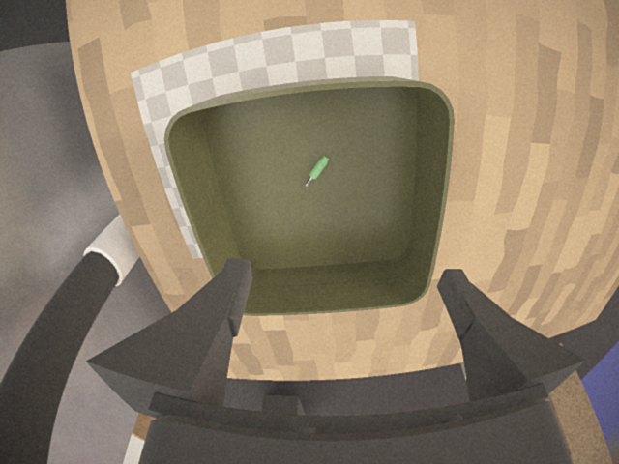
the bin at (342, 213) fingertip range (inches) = 9.3
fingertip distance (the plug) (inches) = 8.2
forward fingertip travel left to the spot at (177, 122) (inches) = 5.5
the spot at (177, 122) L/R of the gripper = left
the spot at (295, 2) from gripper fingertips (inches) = 10.6
